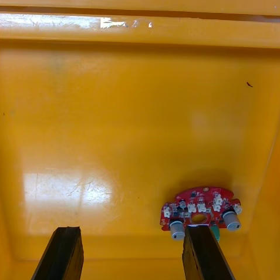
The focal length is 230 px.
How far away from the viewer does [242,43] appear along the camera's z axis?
14.3 cm

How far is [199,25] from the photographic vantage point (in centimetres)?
13.7

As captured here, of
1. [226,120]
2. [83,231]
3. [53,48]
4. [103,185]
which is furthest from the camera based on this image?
[83,231]

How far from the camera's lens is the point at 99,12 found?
132 millimetres

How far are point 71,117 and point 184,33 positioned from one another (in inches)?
5.25

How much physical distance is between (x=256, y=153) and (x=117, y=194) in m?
0.159

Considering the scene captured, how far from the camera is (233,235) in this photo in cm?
30.4

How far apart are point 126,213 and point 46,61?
0.187m

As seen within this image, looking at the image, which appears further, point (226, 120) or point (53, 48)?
point (226, 120)

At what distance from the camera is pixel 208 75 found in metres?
0.214

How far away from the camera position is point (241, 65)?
0.693ft

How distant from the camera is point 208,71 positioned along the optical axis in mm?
212

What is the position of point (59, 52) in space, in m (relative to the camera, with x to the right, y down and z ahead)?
(-0.071, -0.077, 0.196)

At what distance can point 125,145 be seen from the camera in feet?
0.785

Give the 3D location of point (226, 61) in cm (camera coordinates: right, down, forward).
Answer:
(7.9, -7.2, 20.9)

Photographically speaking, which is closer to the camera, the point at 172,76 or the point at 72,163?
the point at 172,76

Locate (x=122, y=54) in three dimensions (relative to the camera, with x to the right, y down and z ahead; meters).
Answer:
(-0.016, -0.076, 0.200)

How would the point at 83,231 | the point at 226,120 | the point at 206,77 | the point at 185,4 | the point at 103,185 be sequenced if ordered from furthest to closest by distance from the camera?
the point at 83,231 > the point at 103,185 > the point at 226,120 > the point at 206,77 > the point at 185,4

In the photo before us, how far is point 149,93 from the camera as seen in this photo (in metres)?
0.217

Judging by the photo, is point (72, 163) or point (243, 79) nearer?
point (243, 79)

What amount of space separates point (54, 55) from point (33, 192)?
0.151m

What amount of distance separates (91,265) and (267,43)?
309 millimetres

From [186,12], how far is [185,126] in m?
0.120
